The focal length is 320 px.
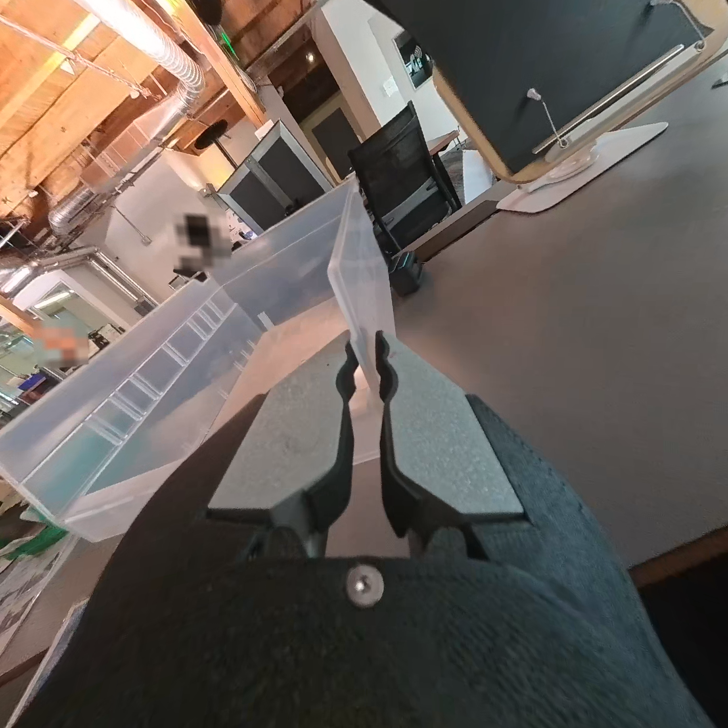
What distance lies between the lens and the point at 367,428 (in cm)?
15.6

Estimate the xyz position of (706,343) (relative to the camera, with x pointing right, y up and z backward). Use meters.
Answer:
(0.250, 0.015, -0.229)

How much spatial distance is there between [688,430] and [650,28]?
55.7 centimetres

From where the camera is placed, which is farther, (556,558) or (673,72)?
(673,72)

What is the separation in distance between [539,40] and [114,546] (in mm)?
1015

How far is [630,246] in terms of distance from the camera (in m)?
0.345

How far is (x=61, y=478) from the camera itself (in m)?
0.178

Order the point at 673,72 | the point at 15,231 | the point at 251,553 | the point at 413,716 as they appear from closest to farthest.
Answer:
1. the point at 413,716
2. the point at 251,553
3. the point at 673,72
4. the point at 15,231

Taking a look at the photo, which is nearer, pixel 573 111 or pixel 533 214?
pixel 573 111

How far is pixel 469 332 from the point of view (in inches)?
15.90

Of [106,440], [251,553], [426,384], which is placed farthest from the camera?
[106,440]

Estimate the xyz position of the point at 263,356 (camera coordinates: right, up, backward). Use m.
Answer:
(-0.106, 0.009, -0.339)

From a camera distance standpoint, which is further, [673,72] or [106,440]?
[673,72]

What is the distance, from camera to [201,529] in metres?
0.062

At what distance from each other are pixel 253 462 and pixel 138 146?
19.861ft

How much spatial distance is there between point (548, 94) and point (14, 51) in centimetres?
474.4

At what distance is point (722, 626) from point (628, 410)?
4.86 inches

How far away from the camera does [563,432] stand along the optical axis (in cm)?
24.4

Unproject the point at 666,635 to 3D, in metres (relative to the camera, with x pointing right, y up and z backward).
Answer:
(0.145, -0.130, -0.152)

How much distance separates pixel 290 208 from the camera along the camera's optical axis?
2.725 feet

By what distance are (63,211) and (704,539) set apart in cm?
682.3

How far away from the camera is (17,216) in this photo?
4.805 metres

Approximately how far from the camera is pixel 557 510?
0.211 feet
